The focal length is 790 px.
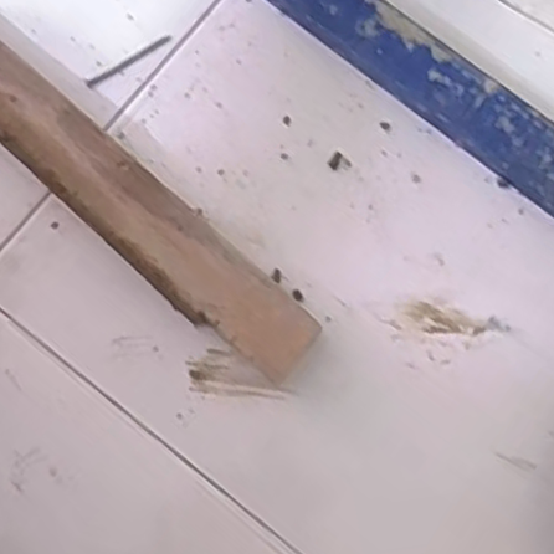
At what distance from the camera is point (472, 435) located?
51.6cm

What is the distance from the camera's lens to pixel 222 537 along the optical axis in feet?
1.657

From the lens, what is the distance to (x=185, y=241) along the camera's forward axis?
509 mm

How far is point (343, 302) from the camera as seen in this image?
53.3cm

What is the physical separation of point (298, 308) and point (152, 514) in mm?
150

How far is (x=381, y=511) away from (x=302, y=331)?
0.378 feet

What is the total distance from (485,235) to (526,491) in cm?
15.9

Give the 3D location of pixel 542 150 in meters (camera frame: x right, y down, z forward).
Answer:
(0.181, -0.086, 0.533)

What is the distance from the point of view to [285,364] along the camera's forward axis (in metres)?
0.497

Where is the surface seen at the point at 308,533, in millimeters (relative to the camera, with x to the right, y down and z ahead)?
(19, 148, 505)

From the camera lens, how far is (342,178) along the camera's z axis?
55.0 centimetres

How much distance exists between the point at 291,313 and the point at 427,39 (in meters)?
0.221

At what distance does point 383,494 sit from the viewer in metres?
0.510

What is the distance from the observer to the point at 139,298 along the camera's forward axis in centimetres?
53.5

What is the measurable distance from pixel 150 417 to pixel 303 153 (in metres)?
0.201

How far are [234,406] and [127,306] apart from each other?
9.5cm

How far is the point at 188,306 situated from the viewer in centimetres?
50.6

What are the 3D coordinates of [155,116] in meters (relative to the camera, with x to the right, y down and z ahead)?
(-0.087, -0.115, 0.558)
